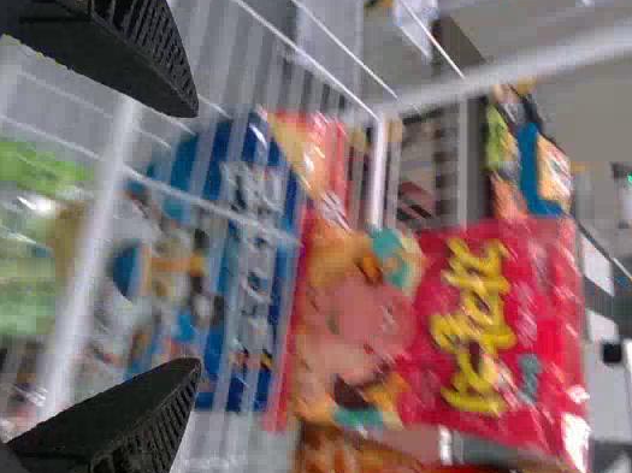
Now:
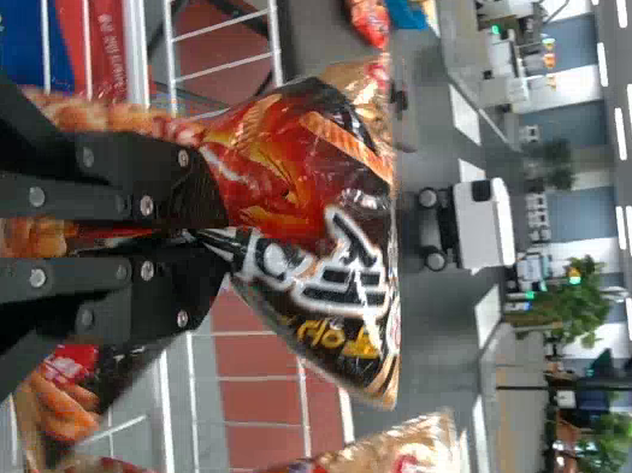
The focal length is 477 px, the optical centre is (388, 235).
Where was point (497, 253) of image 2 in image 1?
[630, 424]
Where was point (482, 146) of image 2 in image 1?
[615, 296]
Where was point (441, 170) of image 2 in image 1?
hidden
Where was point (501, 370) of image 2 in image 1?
out of view
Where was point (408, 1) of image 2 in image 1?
[548, 202]
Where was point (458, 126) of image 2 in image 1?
[588, 276]
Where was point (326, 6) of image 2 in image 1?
[476, 219]
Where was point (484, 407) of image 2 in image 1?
out of view
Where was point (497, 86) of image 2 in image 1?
out of view
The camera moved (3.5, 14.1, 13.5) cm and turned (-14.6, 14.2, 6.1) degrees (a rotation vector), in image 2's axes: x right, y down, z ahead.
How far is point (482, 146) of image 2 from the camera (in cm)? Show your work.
In image 1: (615, 296)
Lens distortion: small
Corrected for the turn = (615, 296) rotated by (14.6, -14.2, -6.1) degrees = (482, 157)
Disparity in y = 157 - 146 = 11 px
Pixels from centre = 157 - 235 = -78 px
Depth = (focal length · move down - pixels from centre · move ahead) / disparity = (477 · 14.1 - (-78) · 13.5) / 11 = (6725.7 - (-1053)) / 11 = 7778.7 / 11 = 707.2 cm
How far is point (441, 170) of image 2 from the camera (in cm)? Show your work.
In image 1: hidden, so can't triangulate
Estimated depth ≈ 484.6 cm
